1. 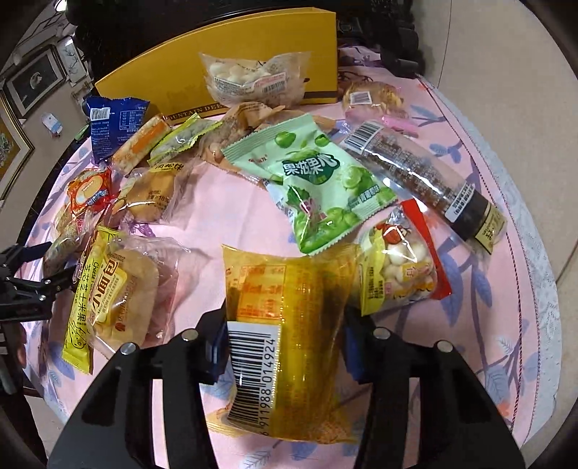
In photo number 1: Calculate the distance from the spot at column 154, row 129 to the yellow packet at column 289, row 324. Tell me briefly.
Roughly 253 millimeters.

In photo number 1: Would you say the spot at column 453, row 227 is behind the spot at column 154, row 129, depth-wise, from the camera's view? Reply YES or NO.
NO.

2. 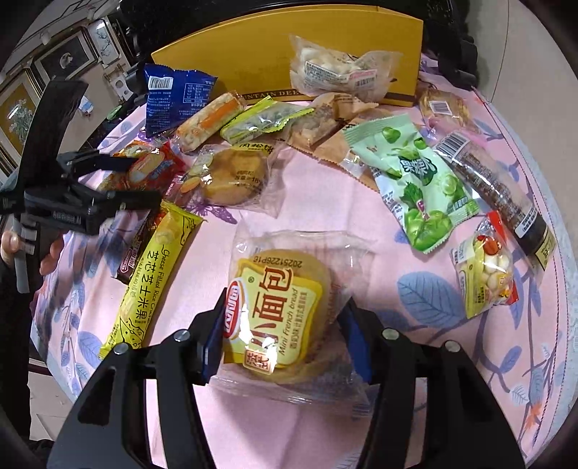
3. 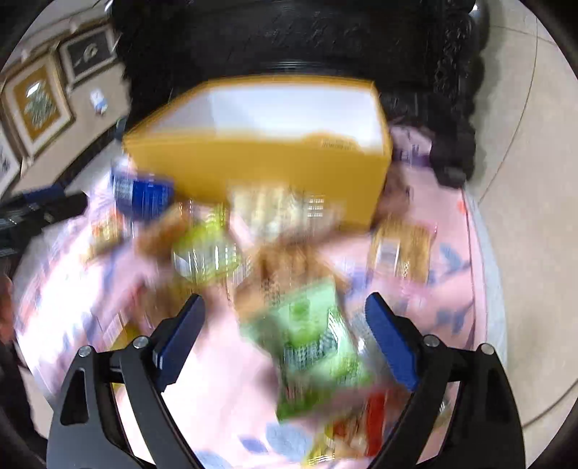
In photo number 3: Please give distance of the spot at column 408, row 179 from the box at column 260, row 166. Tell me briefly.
My estimate is 249 millimeters.

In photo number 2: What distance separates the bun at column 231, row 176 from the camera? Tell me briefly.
Estimated at 159 millimeters.

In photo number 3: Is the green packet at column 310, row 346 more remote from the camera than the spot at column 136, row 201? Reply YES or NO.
NO.

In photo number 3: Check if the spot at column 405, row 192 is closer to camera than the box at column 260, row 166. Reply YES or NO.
NO.

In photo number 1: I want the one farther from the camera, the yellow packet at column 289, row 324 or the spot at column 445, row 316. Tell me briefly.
The more distant is the spot at column 445, row 316.

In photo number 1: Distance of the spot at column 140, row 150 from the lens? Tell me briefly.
Approximately 198 millimeters.

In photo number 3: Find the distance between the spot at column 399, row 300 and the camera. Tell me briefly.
About 203 millimeters.

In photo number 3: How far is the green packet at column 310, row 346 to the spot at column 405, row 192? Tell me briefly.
Just about 259 millimeters.

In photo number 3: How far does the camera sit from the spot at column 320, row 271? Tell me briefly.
205 millimeters.

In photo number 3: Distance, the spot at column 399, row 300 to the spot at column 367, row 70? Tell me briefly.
431 millimeters or so.

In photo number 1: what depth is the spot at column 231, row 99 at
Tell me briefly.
I'd say 186 millimeters.

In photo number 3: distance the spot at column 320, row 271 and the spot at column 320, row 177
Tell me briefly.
88 millimeters

